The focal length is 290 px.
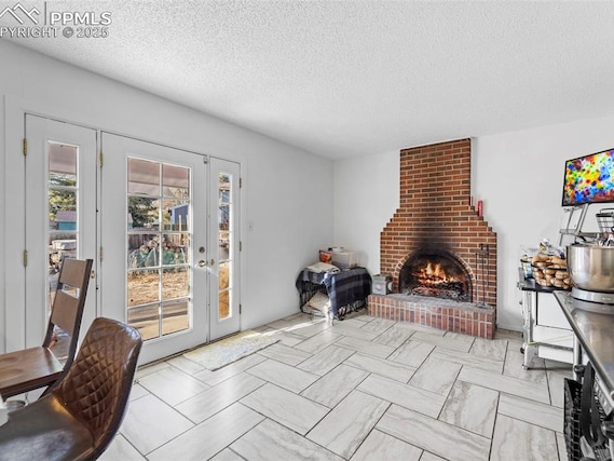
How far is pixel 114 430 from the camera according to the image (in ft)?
3.21

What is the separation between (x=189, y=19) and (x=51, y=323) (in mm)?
1877

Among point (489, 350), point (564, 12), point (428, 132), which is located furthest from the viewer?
point (428, 132)

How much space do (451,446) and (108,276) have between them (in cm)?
267

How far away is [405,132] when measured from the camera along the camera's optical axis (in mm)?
3387

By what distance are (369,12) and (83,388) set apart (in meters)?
2.19

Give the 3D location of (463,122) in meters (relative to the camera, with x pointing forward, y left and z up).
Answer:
(3.01, -1.70, 1.17)

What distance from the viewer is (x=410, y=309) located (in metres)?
3.62

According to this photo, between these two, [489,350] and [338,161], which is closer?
[489,350]

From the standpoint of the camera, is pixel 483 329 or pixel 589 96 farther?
pixel 483 329

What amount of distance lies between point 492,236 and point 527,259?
86 centimetres

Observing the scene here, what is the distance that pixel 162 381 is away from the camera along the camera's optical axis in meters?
2.35

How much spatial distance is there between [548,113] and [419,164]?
58.2 inches

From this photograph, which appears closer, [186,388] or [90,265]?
[90,265]

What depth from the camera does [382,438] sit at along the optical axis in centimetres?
165

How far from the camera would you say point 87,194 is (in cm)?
226

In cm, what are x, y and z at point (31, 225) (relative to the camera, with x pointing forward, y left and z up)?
(200, 181, 4)

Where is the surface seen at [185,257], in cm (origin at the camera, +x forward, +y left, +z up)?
(289, 118, -26)

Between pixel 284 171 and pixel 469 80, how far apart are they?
94.3 inches

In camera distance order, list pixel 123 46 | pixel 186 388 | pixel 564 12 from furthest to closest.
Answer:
pixel 186 388, pixel 123 46, pixel 564 12

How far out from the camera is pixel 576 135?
9.53 feet

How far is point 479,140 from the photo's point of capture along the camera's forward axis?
3505 millimetres

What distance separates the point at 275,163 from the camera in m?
3.81
